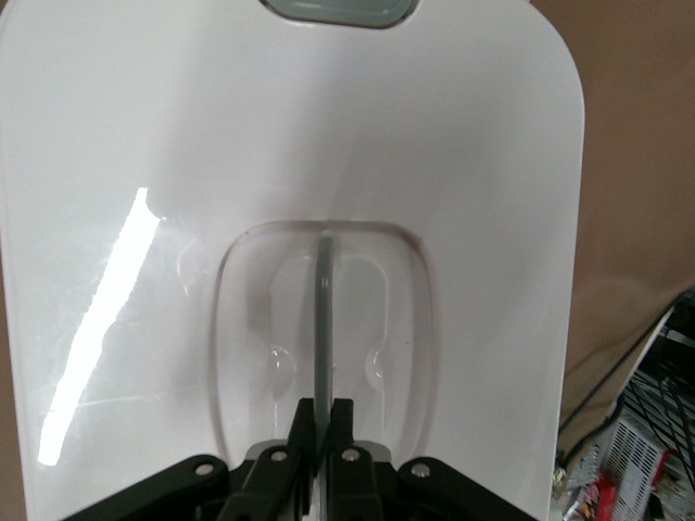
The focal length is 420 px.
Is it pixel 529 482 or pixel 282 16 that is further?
pixel 529 482

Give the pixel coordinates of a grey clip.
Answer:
(337, 10)

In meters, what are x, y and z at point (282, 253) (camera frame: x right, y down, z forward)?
(-0.030, -0.005, 0.184)

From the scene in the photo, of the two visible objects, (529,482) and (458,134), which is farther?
(529,482)

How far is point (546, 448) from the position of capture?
8.52 inches

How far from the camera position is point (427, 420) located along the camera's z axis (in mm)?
200

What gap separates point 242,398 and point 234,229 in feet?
0.251

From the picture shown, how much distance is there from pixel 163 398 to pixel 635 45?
2.044 feet

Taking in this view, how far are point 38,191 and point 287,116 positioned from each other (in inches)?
3.80

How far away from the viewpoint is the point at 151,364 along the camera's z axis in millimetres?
182

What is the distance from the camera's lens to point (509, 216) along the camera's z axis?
0.191 m

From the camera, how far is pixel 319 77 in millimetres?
171

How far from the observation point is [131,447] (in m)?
0.180

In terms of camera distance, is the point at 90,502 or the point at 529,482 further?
the point at 529,482

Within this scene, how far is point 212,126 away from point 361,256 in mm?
83

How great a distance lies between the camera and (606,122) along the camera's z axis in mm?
529

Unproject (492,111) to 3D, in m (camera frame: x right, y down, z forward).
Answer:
(0.061, -0.066, 0.181)

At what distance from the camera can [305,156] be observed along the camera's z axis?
17.8 cm
